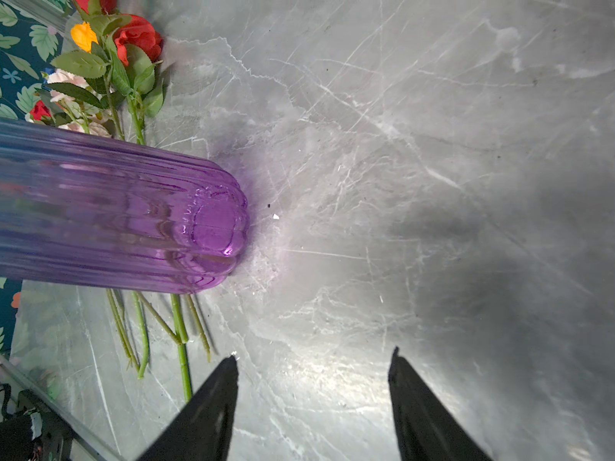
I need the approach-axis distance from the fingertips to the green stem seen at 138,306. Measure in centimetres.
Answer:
16.2 centimetres.
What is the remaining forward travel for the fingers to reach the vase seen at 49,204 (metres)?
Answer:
0.068 metres.
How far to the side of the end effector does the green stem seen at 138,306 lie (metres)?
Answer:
0.191 metres to the left.
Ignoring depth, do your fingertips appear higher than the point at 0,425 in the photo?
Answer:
Yes.
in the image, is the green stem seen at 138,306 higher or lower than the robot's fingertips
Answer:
Higher.
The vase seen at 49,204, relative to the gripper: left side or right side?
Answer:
Left.
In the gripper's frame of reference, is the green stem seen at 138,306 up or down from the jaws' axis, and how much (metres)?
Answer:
0.123 metres down.
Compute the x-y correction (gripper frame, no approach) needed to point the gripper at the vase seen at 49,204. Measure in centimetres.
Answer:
13.8 centimetres to the left / 3.4 centimetres up.
